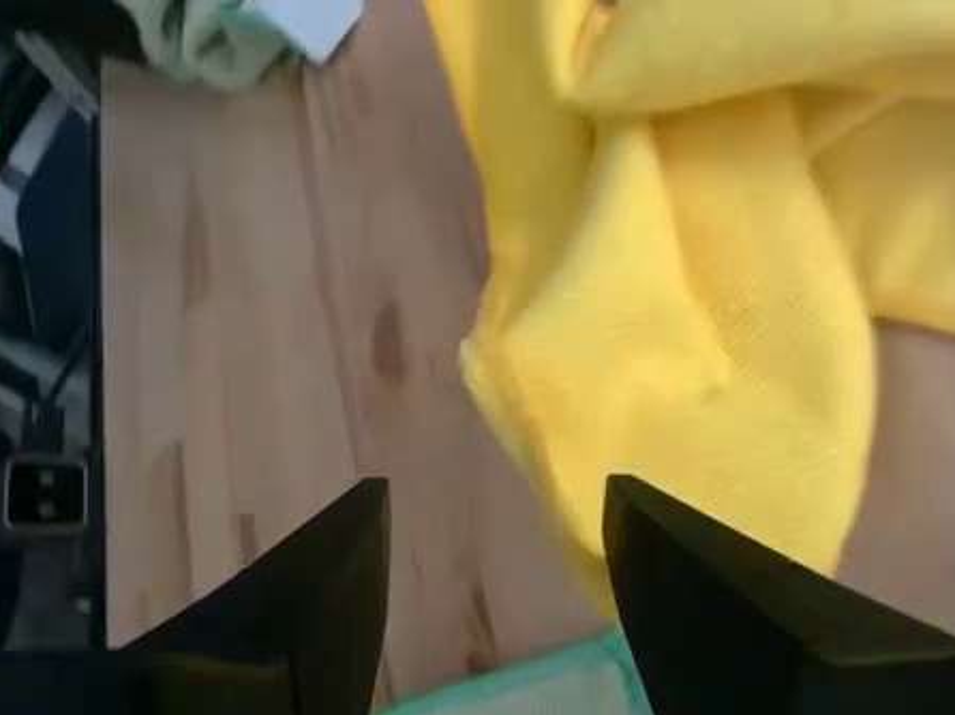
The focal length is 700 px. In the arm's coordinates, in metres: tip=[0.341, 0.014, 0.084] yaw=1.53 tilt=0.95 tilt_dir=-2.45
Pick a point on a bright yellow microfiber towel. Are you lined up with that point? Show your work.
Bright yellow microfiber towel: pixel (780, 170)
Spot straight below the gripper: (731, 538)
Gap right in the image ≈ 0.028 m
Gap up in the image ≈ 0.086 m
Image right, in the arm's axes = (cos(yaw), sin(yaw)) = (cos(1.53), sin(1.53)) = (0.041, 0.999)
Image up, in the arm's axes = (-sin(yaw), cos(yaw)) = (-0.999, 0.041)
Move = gap right × image right + gap up × image up = 0.028 × (0.041, 0.999) + 0.086 × (-0.999, 0.041) = (-0.085, 0.031) m
Goal = tip + move = (0.341, 0.014) + (-0.085, 0.031) = (0.256, 0.045) m
Length of the move = √((-0.085)² + 0.031²) = 0.090 m
Lined up (within 0.02 m)? 0.090 ≥ 0.02, so no
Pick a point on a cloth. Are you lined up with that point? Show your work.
Cloth: pixel (557, 713)
Spot straight below the gripper: (731, 538)
Gap right in the image ≈ -0.054 m
Gap up in the image ≈ -0.045 m
Image right, in the arm's axes = (cos(yaw), sin(yaw)) = (cos(1.53), sin(1.53)) = (0.041, 0.999)
Image up, in the arm's axes = (-sin(yaw), cos(yaw)) = (-0.999, 0.041)
Move = gap right × image right + gap up × image up = -0.054 × (0.041, 0.999) + (-0.045) × (-0.999, 0.041) = (0.043, -0.056) m
Goal = tip + move = (0.341, 0.014) + (0.043, -0.056) = (0.384, -0.042) m
Length of the move = √(0.043² + (-0.056)²) = 0.071 m
Lined up (within 0.02 m)? 0.071 ≥ 0.02, so no
